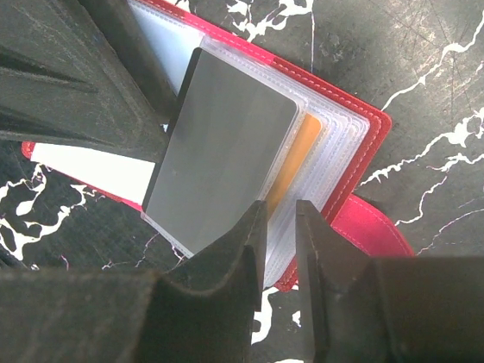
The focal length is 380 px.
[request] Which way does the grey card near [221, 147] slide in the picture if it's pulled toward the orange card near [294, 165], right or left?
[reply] Right
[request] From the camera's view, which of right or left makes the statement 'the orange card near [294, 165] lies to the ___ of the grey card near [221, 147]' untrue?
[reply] Left
